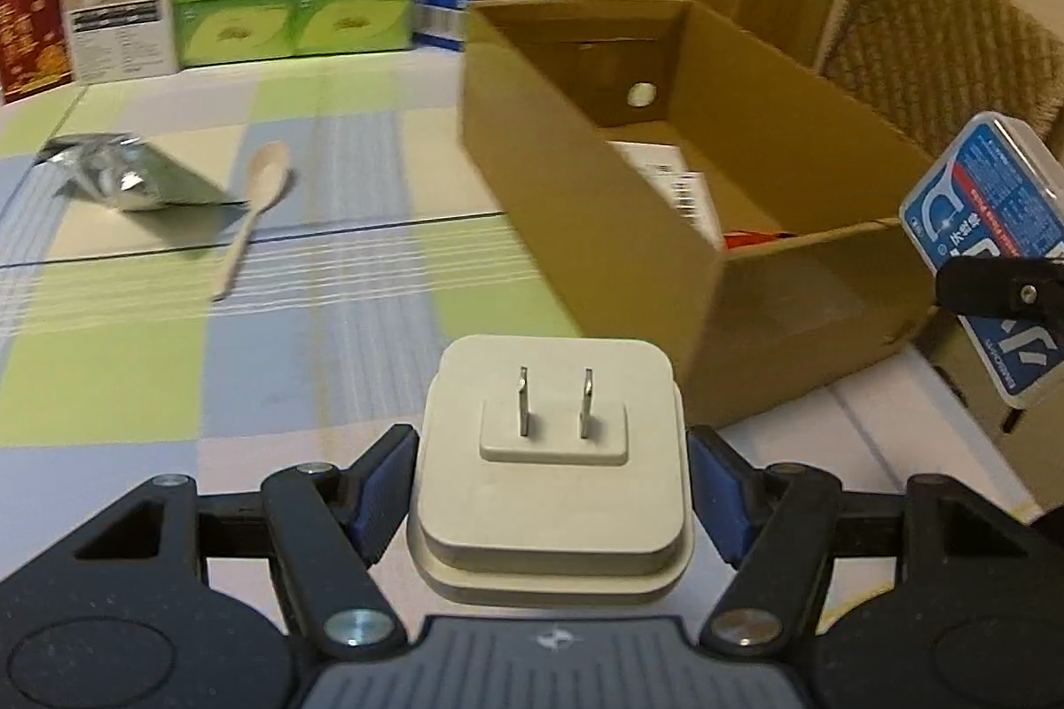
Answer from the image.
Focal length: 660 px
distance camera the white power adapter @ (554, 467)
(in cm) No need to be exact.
13 cm, roughly.
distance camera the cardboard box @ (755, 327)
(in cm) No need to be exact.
30 cm, roughly.
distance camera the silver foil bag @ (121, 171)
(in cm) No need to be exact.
41 cm, roughly.
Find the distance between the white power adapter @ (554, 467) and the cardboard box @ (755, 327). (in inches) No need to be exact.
Somewhere around 8 in.
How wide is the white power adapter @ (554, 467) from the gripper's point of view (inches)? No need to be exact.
My estimate is 2 in.
